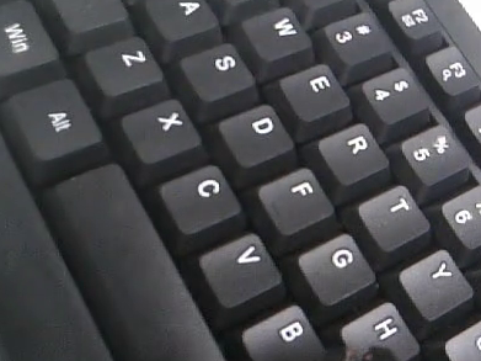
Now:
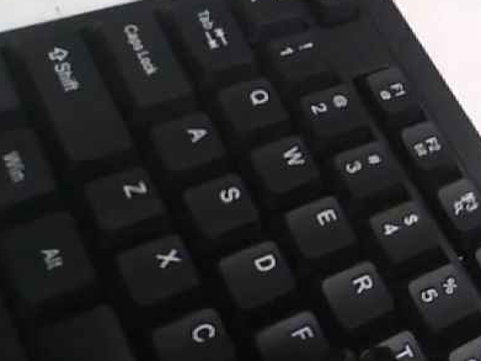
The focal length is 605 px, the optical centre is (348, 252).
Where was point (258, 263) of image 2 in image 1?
[257, 125]
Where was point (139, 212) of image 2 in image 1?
[139, 79]
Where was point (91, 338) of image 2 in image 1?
[102, 192]
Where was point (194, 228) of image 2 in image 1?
[193, 94]
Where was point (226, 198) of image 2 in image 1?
[222, 66]
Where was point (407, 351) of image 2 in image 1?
[402, 204]
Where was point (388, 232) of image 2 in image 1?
[380, 97]
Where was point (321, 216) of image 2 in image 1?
[315, 82]
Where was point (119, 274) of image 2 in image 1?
[125, 135]
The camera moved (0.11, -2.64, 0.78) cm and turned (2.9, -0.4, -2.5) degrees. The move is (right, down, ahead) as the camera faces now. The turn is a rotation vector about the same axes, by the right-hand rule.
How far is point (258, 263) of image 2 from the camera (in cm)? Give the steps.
Same point in image 1: (257, 125)
Lens distortion: small
With the camera's turn undone = (257, 125) rotated by (-2.9, 0.4, 2.5) degrees = (267, 153)
Parallax in y = 153 − 263 = -110 px
Pixels from centre = 153 − 252 = -99 px
Depth = (focal length × move down − pixels from centre × move ahead) / parallax = (605 × (-2.64) − (-99) × 0.78) / (-110) = (-1597.2 − (-77.22)) / (-110) = -1519.98 / (-110) = 13.8 cm
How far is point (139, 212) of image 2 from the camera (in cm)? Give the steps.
Same point in image 1: (139, 79)
Lens distortion: small
With the camera's turn undone = (139, 79) rotated by (-2.9, 0.4, 2.5) degrees = (153, 103)
Parallax in y = 103 − 212 = -109 px
Pixels from centre = 103 − 252 = -149 px
Depth = (focal length × move down − pixels from centre × move ahead) / parallax = (605 × (-2.64) − (-149) × 0.78) / (-109) = (-1597.2 − (-116.22)) / (-109) = -1480.98 / (-109) = 13.6 cm
